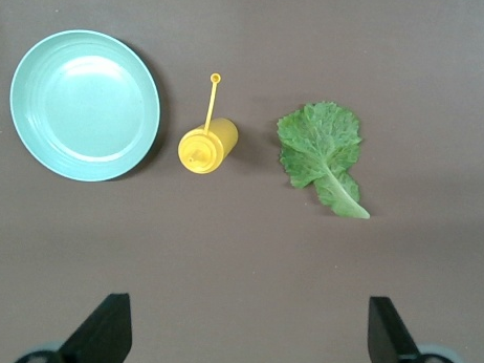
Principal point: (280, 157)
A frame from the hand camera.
Find the green lettuce leaf in the camera frame (x right, y down, z forward) and report its coordinates in centimeters.
Answer:
(5.4, -2.4, 54.2)
Using a camera-centered coordinate system with x right, y down, z forward, where is the yellow squeeze bottle, in centimeters?
Answer:
(-7.4, -1.3, 41.1)
